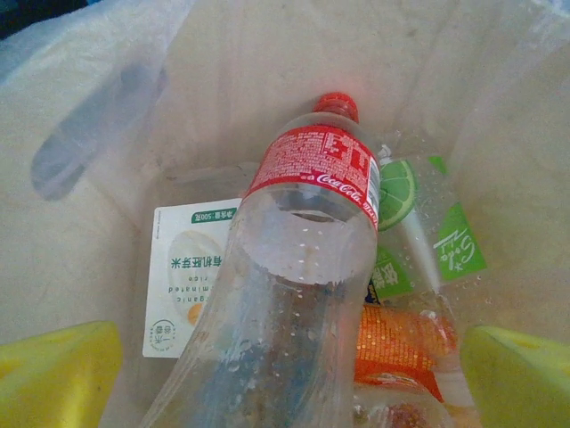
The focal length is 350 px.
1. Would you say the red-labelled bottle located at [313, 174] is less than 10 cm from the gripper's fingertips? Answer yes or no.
Yes.
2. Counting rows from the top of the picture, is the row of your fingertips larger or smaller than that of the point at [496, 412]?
Smaller.
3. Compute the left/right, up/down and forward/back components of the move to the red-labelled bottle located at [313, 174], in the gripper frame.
Right 1.0 cm, up 2.1 cm, forward 6.9 cm.
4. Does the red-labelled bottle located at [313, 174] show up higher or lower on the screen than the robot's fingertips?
Higher.
